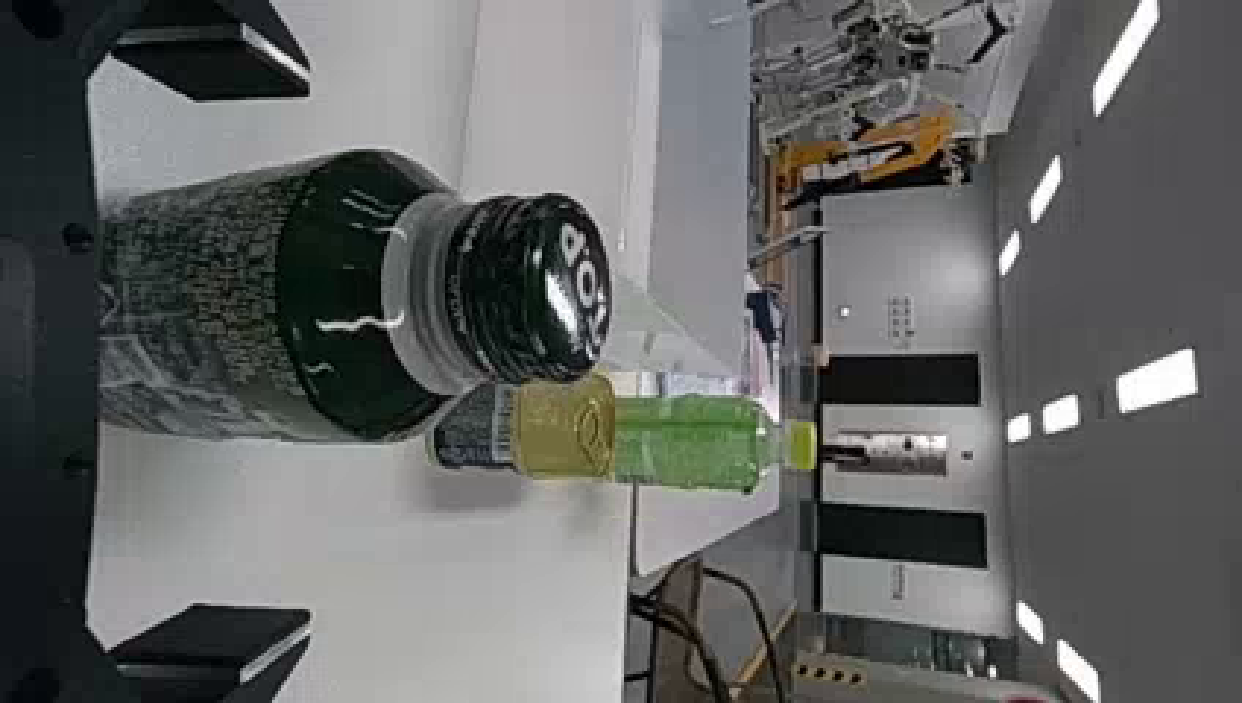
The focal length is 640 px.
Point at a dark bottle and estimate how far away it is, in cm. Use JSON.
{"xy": [320, 294], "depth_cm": 11.5}
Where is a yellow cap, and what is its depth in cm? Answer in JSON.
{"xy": [804, 432], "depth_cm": 39.2}
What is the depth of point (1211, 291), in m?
3.39
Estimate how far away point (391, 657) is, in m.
0.26
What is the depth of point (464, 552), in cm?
30.5
